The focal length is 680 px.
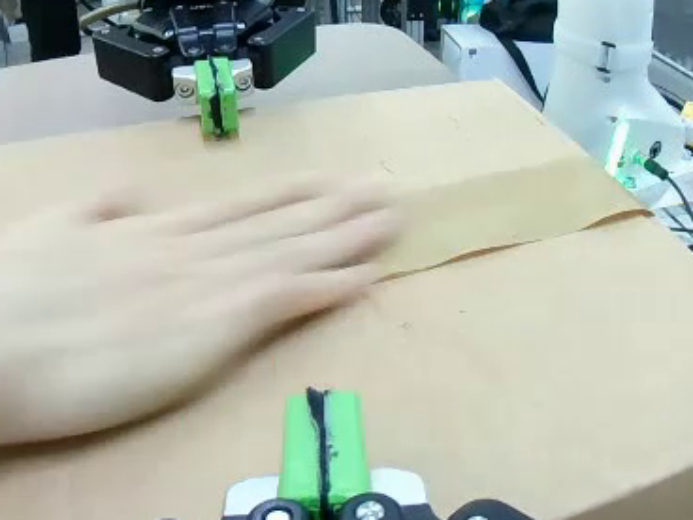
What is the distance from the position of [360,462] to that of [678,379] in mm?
112

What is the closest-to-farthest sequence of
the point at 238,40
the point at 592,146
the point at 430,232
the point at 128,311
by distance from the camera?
the point at 128,311 < the point at 430,232 < the point at 238,40 < the point at 592,146

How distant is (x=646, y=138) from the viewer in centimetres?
71.7

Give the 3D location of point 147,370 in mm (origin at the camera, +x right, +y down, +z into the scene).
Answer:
(-52, 29, 173)

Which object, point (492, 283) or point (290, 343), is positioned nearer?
point (290, 343)

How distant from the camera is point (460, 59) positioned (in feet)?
6.537

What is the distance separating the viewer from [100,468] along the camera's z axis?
161mm

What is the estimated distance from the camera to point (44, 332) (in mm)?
167

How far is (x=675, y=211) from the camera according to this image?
28.14 inches

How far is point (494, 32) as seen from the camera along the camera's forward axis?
2.058 metres

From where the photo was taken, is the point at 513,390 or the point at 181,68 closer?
the point at 513,390

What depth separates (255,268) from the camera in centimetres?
21.1

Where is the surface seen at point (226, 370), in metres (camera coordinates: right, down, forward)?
(-0.034, 0.032, 0.191)

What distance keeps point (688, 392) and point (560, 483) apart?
0.054m

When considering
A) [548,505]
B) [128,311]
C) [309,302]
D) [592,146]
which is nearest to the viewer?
[548,505]

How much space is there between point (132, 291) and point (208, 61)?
16.9cm

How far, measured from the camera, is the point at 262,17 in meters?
0.356

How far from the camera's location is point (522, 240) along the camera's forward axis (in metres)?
0.242

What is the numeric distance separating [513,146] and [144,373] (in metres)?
0.196

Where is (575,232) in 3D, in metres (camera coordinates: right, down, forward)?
(0.086, -0.010, 0.246)

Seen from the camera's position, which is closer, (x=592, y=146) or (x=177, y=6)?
(x=177, y=6)

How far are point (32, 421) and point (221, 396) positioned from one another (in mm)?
52

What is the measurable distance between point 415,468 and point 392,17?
2.259 m
